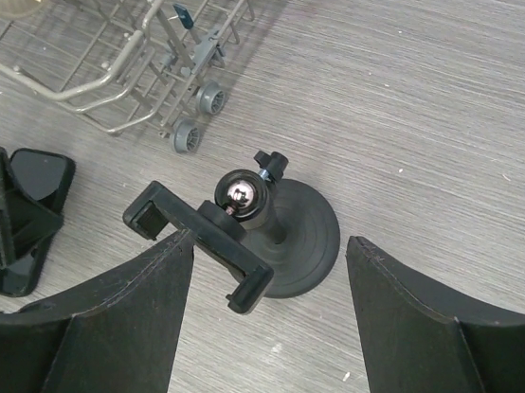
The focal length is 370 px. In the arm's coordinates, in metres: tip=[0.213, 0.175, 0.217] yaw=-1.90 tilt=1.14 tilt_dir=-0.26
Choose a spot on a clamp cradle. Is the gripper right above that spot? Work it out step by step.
Clamp cradle: at (291, 256)
Where the gripper would land: (301, 274)
Error right in the picture: about -0.009 m
Error up in the picture: about 0.016 m
Picture right, in the arm's axes = (cos(yaw), sin(yaw)) = (cos(-1.90), sin(-1.90)) = (-0.323, -0.946)
Picture up, in the arm's axes = (-sin(yaw), cos(yaw)) = (0.946, -0.323)
Move = error right * picture right + error up * picture up = -0.009 * (-0.323, -0.946) + 0.016 * (0.946, -0.323) = (0.018, 0.003) m
Goal = tip + move = (0.213, 0.175) + (0.018, 0.003) = (0.231, 0.178) m
Distance to move = sqrt(0.018^2 + 0.003^2) = 0.018 m
Lined up (within 0.02 m)? 0.018 < 0.02, so yes
